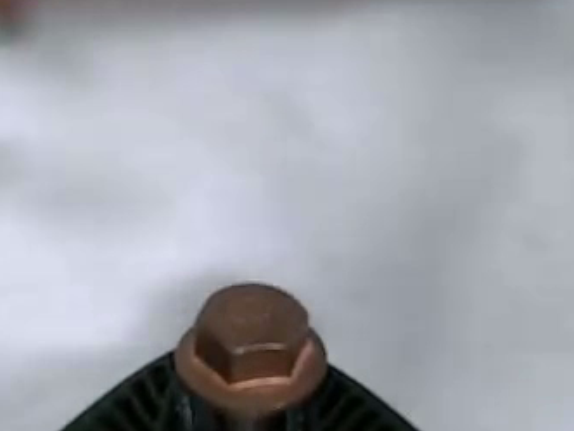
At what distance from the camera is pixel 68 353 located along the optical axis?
0.433ft

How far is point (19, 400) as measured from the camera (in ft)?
0.446

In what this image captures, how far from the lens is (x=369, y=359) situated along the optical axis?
0.136 m

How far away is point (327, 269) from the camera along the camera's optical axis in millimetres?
128

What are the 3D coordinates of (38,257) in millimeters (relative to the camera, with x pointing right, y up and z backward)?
(-39, -7, -124)

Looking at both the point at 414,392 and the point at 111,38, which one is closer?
the point at 111,38

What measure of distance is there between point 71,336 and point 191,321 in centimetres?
2.0

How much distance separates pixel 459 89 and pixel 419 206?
0.019 meters

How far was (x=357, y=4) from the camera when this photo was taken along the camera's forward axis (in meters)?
0.109

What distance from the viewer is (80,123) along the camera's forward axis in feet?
0.376

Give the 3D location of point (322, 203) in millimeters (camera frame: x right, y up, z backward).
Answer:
(6, 2, -122)

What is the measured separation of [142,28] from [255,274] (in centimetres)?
4.2

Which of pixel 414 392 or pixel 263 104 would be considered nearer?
pixel 263 104

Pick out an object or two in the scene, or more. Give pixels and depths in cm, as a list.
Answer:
- bolt [248, 352]: 10.9 cm
- table [566, 225]: 12.7 cm

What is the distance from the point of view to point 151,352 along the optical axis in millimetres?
133

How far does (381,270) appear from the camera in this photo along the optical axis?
0.128 m

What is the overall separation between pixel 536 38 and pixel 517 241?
0.033m
